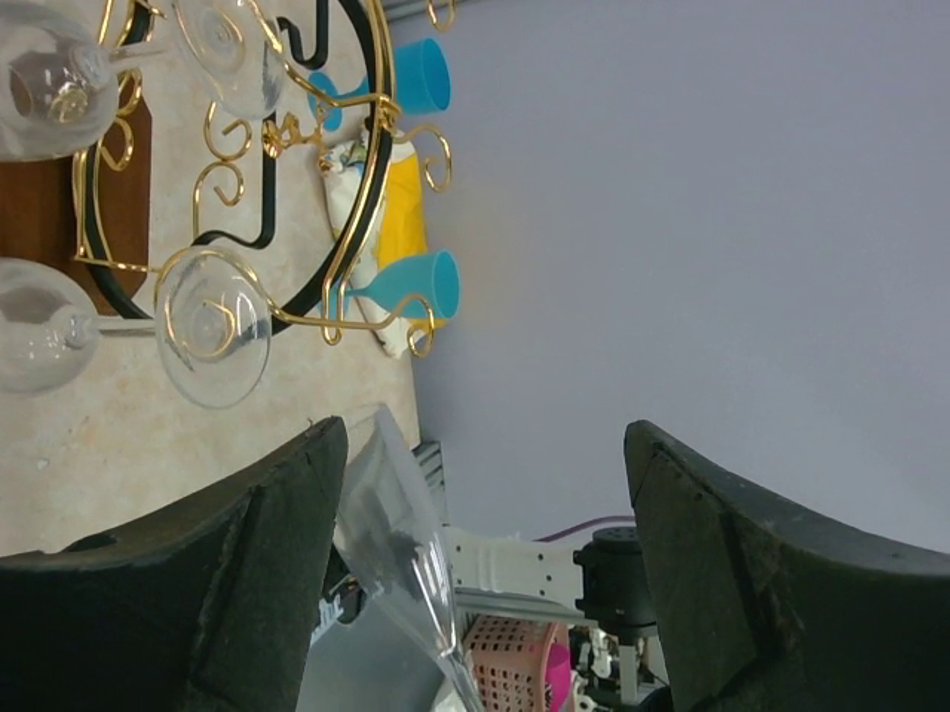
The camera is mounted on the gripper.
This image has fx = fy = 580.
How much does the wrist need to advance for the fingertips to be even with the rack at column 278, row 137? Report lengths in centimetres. 25.8 cm
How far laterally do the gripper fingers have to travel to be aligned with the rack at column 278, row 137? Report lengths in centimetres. Left: 13.3 cm
